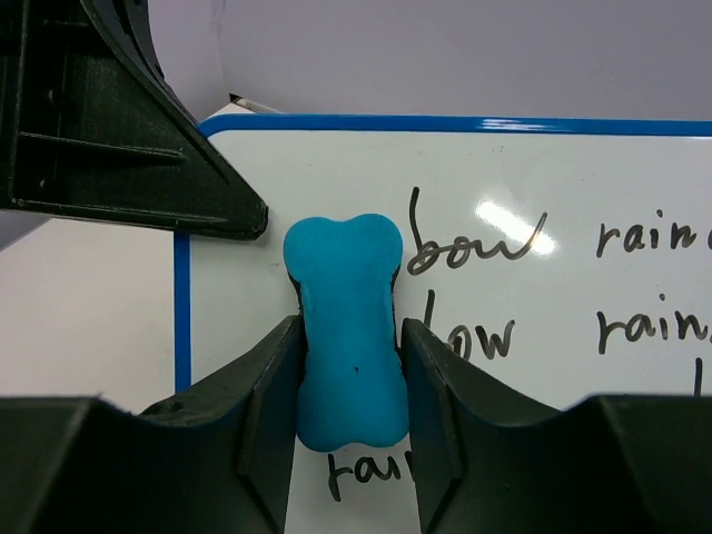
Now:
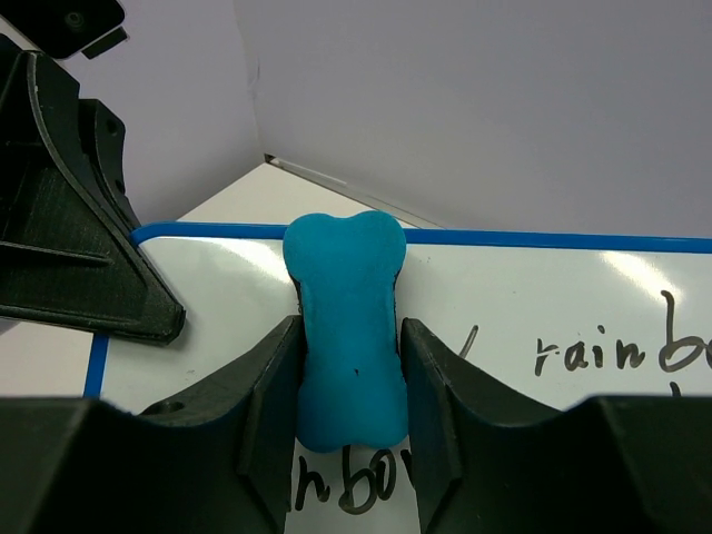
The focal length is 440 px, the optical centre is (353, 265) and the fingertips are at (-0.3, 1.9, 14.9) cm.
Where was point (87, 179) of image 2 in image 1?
[141, 66]
